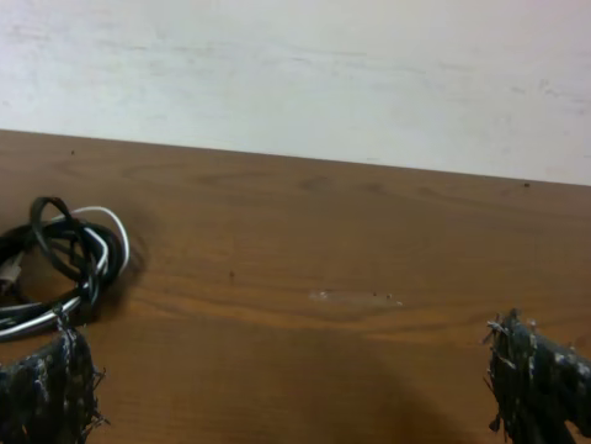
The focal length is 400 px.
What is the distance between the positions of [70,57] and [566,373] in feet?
2.104

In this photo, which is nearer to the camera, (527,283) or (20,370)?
(20,370)

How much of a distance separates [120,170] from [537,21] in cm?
55.6

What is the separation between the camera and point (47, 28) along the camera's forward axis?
52.1 centimetres

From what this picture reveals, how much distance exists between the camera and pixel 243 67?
21.01 inches

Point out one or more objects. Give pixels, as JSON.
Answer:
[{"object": "white cable", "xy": [105, 247]}]

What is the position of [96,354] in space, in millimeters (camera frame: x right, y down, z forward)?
(-141, 94, 278)

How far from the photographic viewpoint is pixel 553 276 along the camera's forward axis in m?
0.399

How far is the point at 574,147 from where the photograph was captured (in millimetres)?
566

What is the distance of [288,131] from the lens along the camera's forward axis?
0.577 metres

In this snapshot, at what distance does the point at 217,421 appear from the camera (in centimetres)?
24.4

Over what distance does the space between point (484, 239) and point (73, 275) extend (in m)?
0.413

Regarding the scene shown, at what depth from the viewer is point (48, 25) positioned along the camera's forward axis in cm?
51.8

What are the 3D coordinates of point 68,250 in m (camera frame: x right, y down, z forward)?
(-0.205, 0.026, 0.354)

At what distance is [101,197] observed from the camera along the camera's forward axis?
0.457 m

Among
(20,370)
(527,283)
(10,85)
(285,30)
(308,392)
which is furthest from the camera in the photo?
(10,85)

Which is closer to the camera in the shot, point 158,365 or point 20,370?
point 20,370
